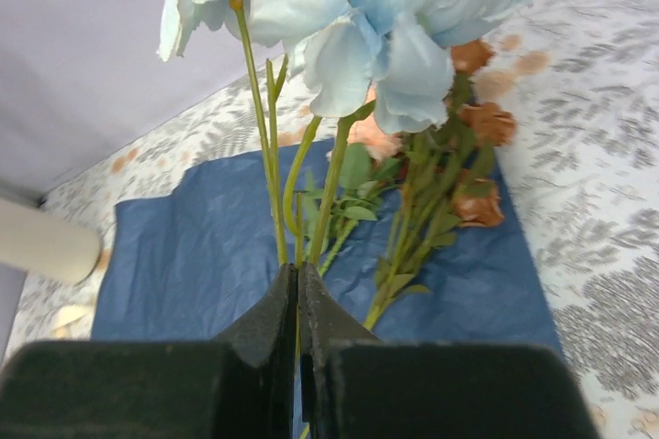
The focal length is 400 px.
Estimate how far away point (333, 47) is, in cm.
9.7
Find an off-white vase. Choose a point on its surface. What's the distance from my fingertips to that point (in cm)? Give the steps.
Where the fingertips would meet: pixel (298, 272), depth: about 14.9 cm
Off-white vase: pixel (1, 229), depth: about 54.2 cm
Forward = object depth - fingertip depth = 54.2 - 14.9 = 39.3 cm
Right of the fingertips: about -41.3 cm
Down from the fingertips: about -1.1 cm
Total distance = sqrt(forward^2 + right^2 + down^2) = sqrt(39.3^2 + (-41.3)^2 + (-1.1)^2) = 57.0 cm
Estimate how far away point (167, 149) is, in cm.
68.2
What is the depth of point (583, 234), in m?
0.31
